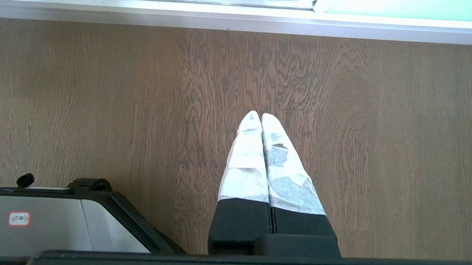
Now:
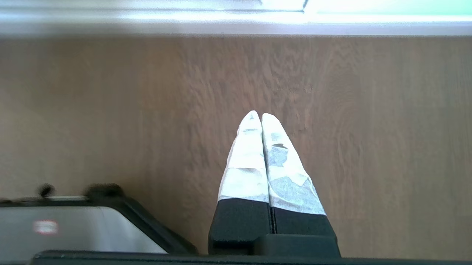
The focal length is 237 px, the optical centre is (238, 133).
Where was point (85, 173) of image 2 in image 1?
[73, 166]
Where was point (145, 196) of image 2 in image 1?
[135, 195]
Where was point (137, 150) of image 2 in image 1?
[130, 145]
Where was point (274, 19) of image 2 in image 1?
[282, 16]
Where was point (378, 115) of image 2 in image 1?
[385, 121]
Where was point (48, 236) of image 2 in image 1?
[20, 230]
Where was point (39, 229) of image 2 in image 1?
[11, 221]
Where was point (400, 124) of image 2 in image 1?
[408, 133]
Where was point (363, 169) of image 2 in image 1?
[368, 177]
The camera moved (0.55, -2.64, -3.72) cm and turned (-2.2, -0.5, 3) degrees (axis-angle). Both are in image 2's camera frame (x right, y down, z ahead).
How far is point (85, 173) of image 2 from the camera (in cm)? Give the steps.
Same point in image 1: (73, 166)
Lens distortion: small
With the camera's turn undone = (73, 166) rotated by (2.2, 0.5, -3) degrees = (79, 165)
Disparity in y = 165 − 173 = -8 px, too small to triangulate
Estimated depth ≈ 67.7 cm
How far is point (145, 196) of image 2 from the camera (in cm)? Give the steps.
Same point in image 1: (135, 195)
Lens distortion: small
With the camera's turn undone = (135, 195) rotated by (2.2, 0.5, -3) degrees = (142, 190)
Disparity in y = 190 − 196 = -6 px, too small to triangulate
Estimated depth ≈ 67.7 cm
